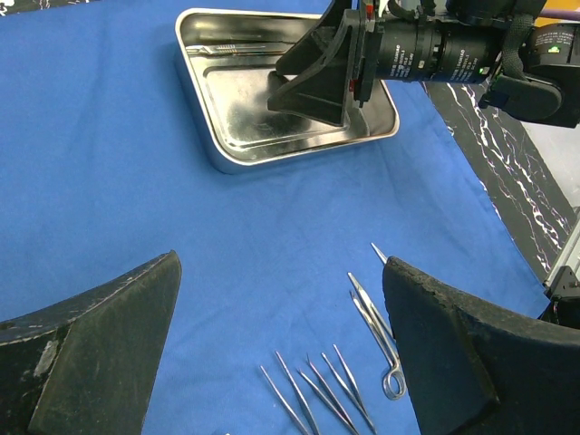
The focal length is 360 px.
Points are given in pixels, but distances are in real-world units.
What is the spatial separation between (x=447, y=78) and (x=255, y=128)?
0.618 ft

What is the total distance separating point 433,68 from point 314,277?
8.65 inches

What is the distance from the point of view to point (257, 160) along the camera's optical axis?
0.328 m

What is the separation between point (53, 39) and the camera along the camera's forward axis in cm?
30.5

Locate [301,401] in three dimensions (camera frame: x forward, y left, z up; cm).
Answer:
(32.4, -1.6, -16.6)

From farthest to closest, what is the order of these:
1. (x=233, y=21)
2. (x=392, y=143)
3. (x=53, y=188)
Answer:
1. (x=392, y=143)
2. (x=233, y=21)
3. (x=53, y=188)

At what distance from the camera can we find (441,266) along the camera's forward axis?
45.5 cm

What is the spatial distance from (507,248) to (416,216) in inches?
7.38

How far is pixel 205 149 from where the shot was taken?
34.1 centimetres

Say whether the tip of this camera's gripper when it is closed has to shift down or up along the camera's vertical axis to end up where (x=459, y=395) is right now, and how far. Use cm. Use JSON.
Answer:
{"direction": "down", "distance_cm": 2.3}

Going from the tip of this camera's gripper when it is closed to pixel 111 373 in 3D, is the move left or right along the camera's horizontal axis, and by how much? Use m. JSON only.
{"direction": "left", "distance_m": 0.043}

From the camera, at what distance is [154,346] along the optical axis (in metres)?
0.123

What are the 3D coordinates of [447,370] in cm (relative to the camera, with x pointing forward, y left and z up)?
(8.9, -4.2, -3.8)

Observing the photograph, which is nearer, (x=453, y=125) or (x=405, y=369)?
(x=405, y=369)

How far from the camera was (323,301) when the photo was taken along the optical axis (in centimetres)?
36.4

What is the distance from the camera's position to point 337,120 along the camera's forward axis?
0.344 metres

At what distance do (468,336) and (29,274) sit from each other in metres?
0.288

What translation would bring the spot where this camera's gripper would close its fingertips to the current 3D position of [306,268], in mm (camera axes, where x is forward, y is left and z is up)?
(215, -26, -31)

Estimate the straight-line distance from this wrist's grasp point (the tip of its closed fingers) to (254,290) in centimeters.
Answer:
19.0

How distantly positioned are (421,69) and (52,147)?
0.309 m

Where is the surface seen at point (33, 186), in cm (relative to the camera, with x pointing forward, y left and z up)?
(27.1, 19.2, 2.6)

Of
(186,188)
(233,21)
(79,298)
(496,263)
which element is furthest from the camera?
(496,263)

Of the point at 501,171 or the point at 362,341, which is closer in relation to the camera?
the point at 362,341

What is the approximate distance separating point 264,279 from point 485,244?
0.351 meters

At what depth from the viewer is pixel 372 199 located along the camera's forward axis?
0.428m

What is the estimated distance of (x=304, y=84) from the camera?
326 millimetres
